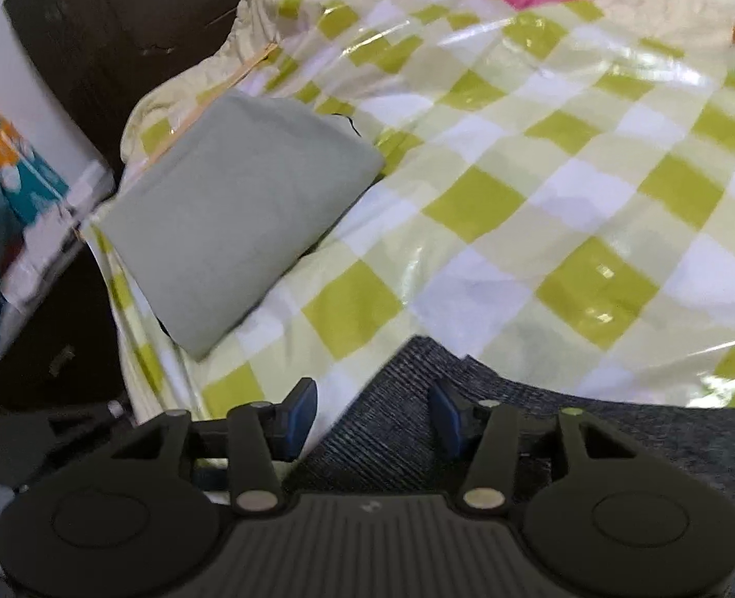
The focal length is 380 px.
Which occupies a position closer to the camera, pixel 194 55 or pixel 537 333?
pixel 537 333

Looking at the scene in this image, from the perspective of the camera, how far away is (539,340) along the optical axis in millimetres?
178

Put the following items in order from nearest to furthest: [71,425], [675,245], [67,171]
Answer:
1. [71,425]
2. [675,245]
3. [67,171]

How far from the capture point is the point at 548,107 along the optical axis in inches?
10.60

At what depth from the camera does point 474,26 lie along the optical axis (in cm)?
30.6

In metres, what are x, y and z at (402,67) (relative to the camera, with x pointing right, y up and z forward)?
(0.035, 0.228, 0.330)

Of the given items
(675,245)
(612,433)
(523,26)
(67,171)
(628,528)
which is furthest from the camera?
(67,171)

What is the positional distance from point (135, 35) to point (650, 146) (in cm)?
80.5

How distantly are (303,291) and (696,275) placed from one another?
25.0cm

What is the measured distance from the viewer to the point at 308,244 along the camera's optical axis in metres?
0.28

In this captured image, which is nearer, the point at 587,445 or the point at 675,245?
the point at 587,445

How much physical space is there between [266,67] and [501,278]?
1.612 feet

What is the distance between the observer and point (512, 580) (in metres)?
0.04

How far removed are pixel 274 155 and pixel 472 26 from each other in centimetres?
24.2

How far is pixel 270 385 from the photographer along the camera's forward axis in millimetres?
239

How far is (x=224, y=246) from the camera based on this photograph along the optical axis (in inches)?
10.73

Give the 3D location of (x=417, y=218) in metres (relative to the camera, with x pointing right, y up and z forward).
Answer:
(0.034, 0.054, 0.256)

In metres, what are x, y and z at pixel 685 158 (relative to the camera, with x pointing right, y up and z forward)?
(0.225, 0.098, 0.189)

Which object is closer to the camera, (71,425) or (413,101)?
(71,425)

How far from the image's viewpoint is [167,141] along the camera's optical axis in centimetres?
48.5

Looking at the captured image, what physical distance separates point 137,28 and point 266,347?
2.277ft

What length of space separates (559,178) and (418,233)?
0.10m

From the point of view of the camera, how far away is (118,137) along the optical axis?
1.946ft
